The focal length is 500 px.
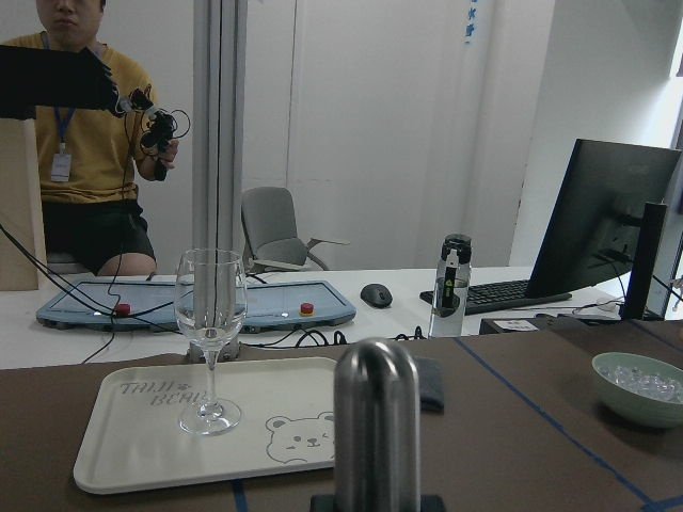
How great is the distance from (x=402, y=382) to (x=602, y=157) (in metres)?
0.978

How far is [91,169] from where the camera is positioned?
1.654 m

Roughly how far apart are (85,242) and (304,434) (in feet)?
4.071

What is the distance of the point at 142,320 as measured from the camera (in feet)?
3.330

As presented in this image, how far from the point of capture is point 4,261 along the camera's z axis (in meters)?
1.164

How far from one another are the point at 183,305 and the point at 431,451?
314 mm

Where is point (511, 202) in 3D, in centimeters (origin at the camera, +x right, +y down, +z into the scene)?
(83.6, -28.0, 244.8)

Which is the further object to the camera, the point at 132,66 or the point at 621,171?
the point at 132,66

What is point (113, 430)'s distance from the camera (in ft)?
1.766

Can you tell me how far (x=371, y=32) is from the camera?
2671mm

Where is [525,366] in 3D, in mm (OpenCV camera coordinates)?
(285, 167, 773)

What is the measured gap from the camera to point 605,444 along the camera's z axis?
1.927 feet

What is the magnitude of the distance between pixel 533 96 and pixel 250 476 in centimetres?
228.2

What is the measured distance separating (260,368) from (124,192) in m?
1.276

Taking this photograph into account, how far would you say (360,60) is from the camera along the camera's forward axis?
2.690 m

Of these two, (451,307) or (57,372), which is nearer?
(57,372)

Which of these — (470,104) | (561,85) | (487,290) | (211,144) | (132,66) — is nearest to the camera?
(211,144)

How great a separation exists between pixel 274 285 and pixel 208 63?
738mm

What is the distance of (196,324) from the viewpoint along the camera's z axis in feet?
1.676

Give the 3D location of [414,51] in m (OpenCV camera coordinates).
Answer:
(0.405, -1.160, 2.776)

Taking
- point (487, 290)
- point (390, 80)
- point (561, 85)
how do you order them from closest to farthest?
1. point (487, 290)
2. point (561, 85)
3. point (390, 80)

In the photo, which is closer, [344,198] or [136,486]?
[136,486]

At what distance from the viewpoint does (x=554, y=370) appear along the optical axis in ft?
2.508
